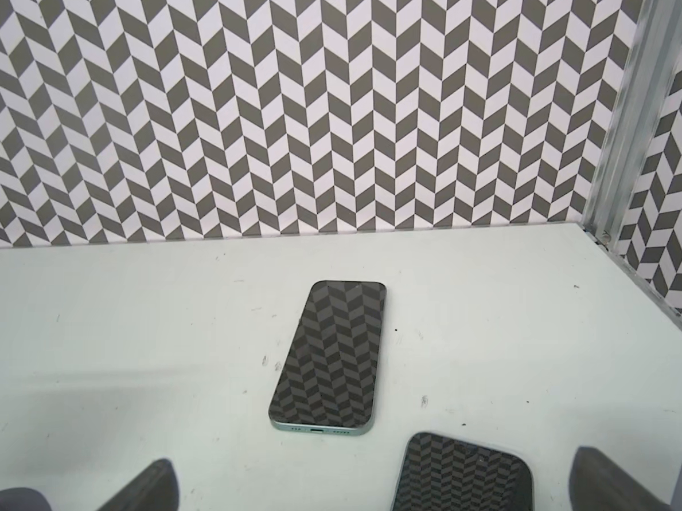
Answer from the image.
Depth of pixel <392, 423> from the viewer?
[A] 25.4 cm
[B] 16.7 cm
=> A
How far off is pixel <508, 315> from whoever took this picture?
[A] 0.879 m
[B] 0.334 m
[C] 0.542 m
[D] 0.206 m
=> B
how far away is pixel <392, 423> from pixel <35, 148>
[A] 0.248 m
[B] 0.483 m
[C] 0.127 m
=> B
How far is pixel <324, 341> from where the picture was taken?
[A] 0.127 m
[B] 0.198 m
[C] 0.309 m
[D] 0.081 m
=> C
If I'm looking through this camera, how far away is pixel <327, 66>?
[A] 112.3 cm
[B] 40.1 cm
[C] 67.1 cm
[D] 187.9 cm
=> B
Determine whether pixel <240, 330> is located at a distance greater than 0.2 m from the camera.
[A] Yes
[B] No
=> A
